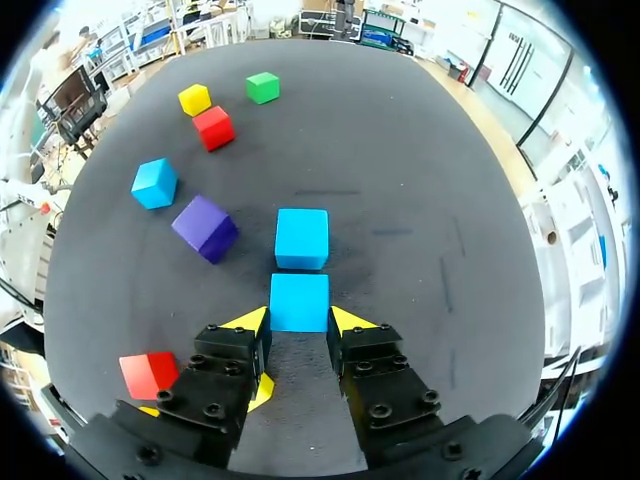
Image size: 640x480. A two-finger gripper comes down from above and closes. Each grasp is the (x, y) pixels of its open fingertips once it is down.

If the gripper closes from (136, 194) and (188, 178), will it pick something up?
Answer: Yes

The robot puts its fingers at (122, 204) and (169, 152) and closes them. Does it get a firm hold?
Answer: No

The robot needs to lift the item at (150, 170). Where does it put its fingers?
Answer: [[143, 215], [174, 165]]

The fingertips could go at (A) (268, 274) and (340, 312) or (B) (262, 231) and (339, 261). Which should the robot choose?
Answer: B

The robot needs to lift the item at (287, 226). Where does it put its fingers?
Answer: [[263, 244], [340, 246]]

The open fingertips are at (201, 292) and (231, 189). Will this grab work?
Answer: Yes

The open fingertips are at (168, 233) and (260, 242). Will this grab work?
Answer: Yes

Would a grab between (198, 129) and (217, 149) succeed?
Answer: Yes

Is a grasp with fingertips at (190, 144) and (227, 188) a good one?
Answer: No

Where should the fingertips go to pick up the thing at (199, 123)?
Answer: [[191, 147], [237, 122]]

